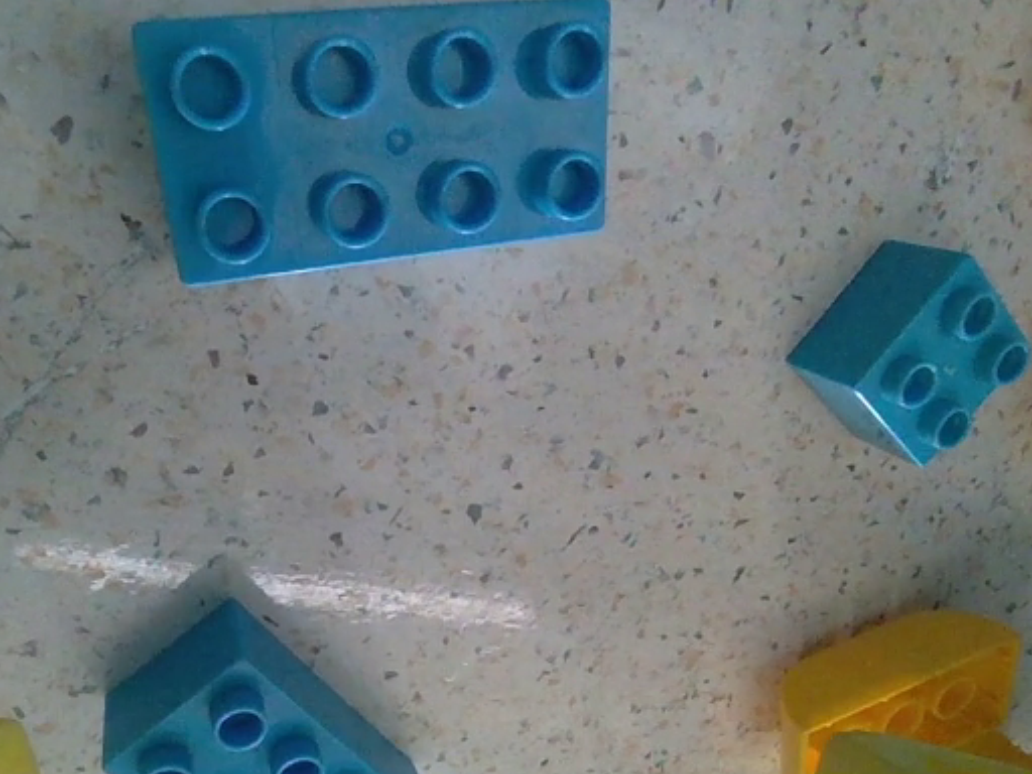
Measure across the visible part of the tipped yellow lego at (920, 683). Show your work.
True span ≈ 6.5 cm
Opposite edges: (780, 746), (1019, 639)
Span in the image = sqrt((1019 - 780)^2 + (746 - 639)^2) = 262 px
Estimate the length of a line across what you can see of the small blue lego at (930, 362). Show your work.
True span ≈ 3.6 cm
Opposite edges: (846, 286), (979, 406)
Span in the image = sqrt((979 - 846)^2 + (406 - 286)^2) = 179 px
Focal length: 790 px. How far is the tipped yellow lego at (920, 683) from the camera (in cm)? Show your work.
Distance from the camera = focal length * true span / span in the image = 790 * 6.5 / 262 = 19.6 cm
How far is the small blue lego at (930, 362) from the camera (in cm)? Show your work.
Distance from the camera = focal length * true span / span in the image = 790 * 3.6 / 179 = 15.9 cm
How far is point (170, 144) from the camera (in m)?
0.097
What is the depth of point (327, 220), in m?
0.102
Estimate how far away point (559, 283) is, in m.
0.142
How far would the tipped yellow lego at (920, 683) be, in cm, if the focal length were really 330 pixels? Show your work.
Distance from the camera = focal length * true span / span in the image = 330 * 6.5 / 262 = 8.2 cm
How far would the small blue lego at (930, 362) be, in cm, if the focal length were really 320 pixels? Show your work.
Distance from the camera = focal length * true span / span in the image = 320 * 3.6 / 179 = 6.4 cm
